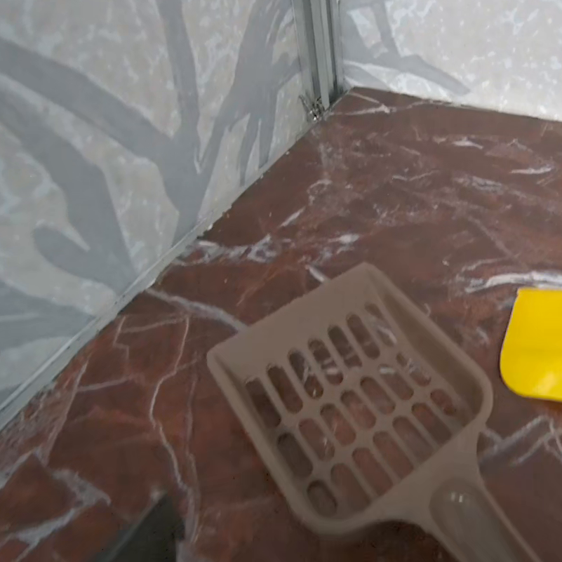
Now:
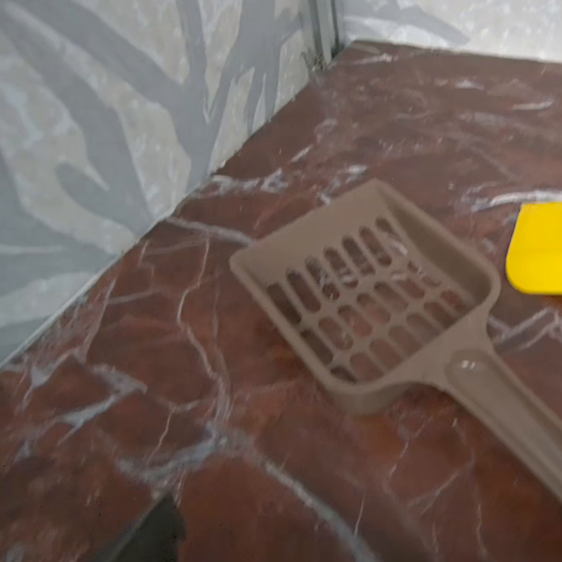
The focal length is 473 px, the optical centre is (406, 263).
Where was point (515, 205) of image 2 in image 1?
[511, 288]
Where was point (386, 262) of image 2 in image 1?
[374, 354]
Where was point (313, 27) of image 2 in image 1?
[311, 70]
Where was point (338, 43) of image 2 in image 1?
[337, 87]
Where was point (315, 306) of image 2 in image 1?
[296, 405]
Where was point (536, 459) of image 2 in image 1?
out of view
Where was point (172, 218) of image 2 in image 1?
[152, 289]
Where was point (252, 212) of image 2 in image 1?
[236, 286]
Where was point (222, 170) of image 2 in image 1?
[209, 233]
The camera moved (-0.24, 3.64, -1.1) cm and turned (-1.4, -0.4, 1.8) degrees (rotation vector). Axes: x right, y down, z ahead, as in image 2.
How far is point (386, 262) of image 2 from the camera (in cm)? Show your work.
In image 1: (374, 354)
Lens distortion: small, but non-square pixels can throw off triangulation
Estimated depth: about 24.0 cm
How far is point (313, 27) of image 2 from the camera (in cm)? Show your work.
In image 1: (311, 70)
Lens distortion: small, but non-square pixels can throw off triangulation
Estimated depth: about 47.9 cm
